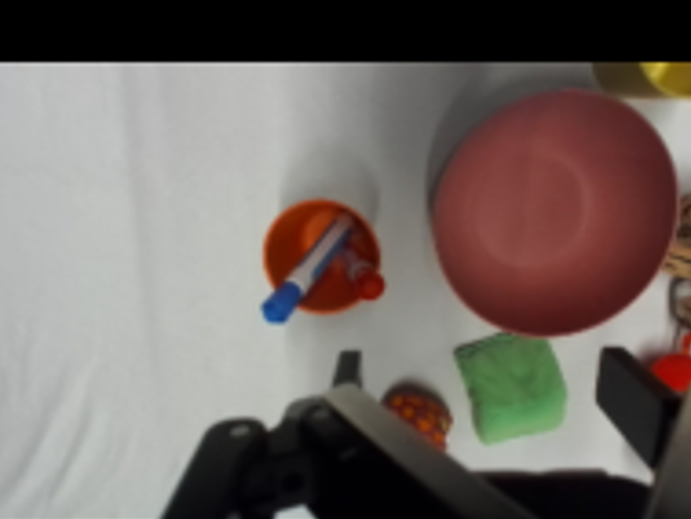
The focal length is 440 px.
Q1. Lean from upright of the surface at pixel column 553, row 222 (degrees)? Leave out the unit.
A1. 89

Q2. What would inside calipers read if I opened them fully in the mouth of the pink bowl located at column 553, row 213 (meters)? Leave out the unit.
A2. 0.157

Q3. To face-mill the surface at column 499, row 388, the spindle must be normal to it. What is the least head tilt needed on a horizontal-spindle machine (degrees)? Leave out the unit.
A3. 48

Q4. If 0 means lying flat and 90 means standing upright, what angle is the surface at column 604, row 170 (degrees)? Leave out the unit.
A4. 57

